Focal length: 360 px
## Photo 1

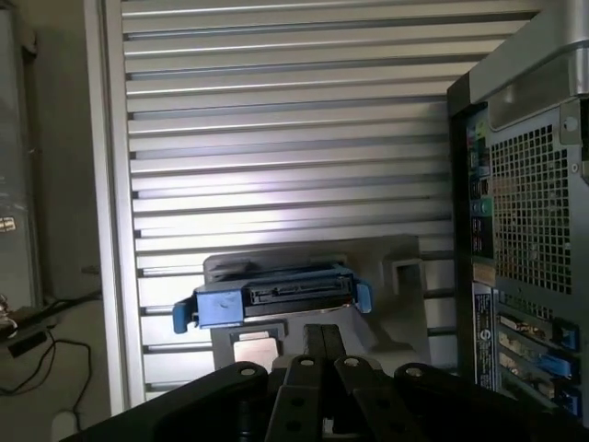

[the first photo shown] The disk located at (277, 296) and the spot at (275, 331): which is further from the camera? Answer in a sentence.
Ranking the disk located at (277, 296) and the spot at (275, 331) by depth, the farther comes out as the spot at (275, 331).

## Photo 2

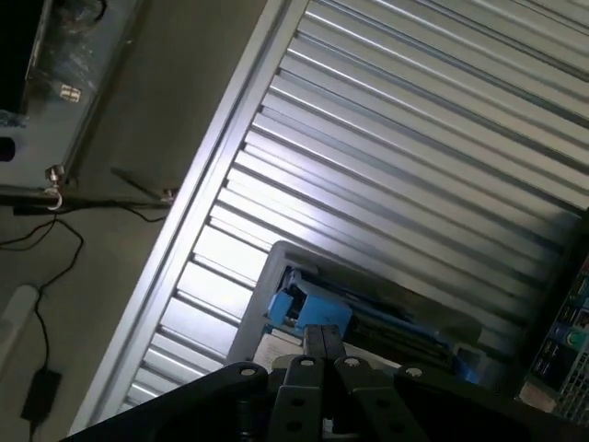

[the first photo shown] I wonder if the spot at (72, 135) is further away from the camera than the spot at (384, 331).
Yes.

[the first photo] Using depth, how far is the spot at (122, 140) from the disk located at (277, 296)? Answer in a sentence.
From the spot at (122, 140) to the disk located at (277, 296) it is 26 cm.

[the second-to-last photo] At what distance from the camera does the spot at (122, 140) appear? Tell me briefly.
The spot at (122, 140) sits 37 cm from the camera.

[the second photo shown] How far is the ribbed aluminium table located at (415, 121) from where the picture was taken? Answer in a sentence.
The depth of the ribbed aluminium table located at (415, 121) is 35 cm.

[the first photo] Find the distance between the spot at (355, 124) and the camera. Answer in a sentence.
The z-distance from the camera to the spot at (355, 124) is 36 cm.

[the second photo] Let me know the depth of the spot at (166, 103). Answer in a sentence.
The distance between the lens and the spot at (166, 103) is 117 cm.

